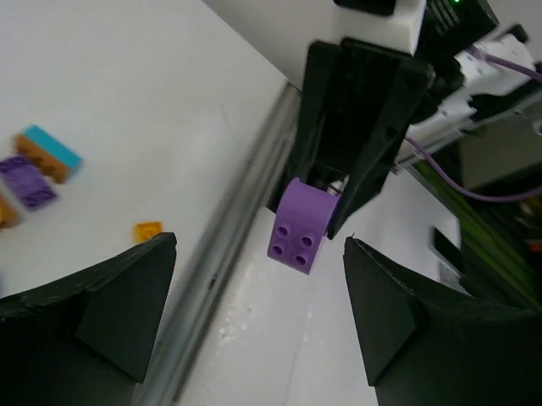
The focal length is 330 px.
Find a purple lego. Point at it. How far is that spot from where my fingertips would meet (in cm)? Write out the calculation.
Where the fingertips would meet: pixel (257, 243), depth ≈ 14.9 cm
Purple lego: pixel (306, 207), depth ≈ 20.3 cm
Forward = object depth - fingertip depth = 20.3 - 14.9 = 5.4 cm
Right of the fingertips ≈ 2.7 cm
Down from the fingertips ≈ -1.6 cm
Distance = sqrt(forward^2 + right^2 + down^2) = sqrt(5.4^2 + 2.7^2 + (-1.6)^2) = 6.2 cm
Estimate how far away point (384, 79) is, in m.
0.226
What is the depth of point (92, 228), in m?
0.404
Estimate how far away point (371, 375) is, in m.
0.107
